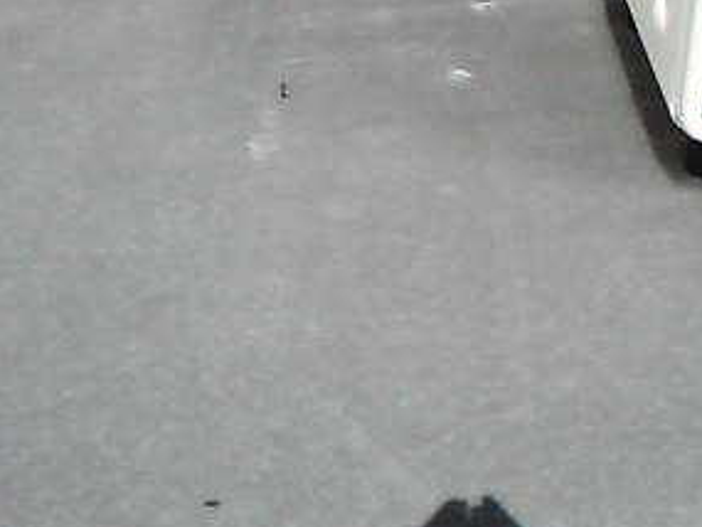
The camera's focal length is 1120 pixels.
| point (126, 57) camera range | 51.9cm. |
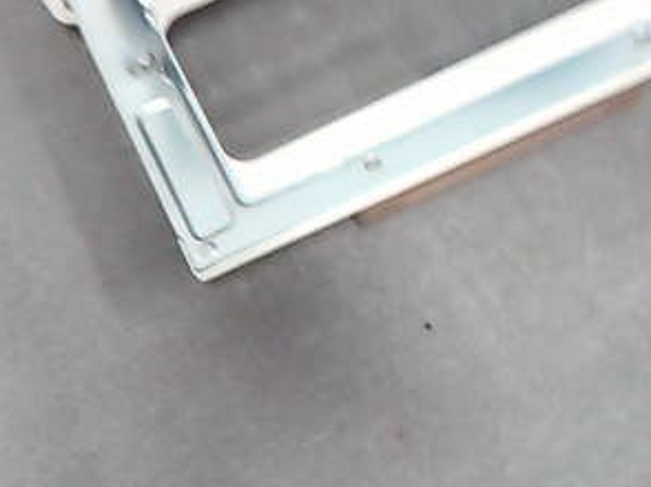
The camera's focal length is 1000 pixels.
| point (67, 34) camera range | 51.5cm. |
